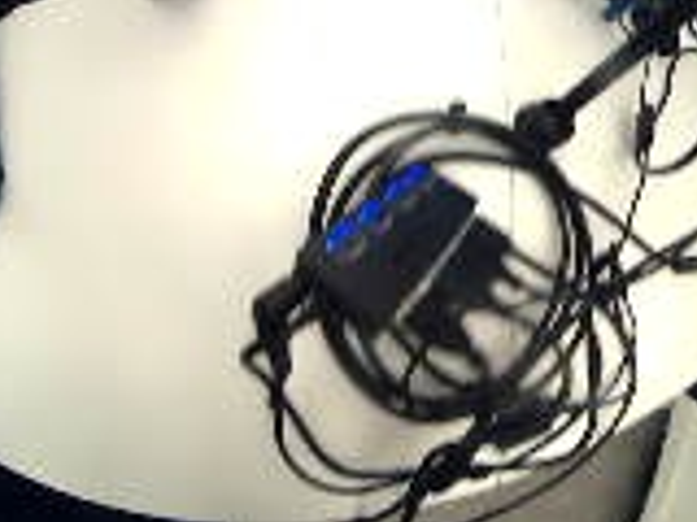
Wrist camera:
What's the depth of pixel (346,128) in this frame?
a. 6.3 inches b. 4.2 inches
a
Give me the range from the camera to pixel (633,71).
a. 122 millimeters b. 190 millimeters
b
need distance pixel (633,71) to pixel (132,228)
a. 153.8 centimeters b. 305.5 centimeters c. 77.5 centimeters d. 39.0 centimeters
d
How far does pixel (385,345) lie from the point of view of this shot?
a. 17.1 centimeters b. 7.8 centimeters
a
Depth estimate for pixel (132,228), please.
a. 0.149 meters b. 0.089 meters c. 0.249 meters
a
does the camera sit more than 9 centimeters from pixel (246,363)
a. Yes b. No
a
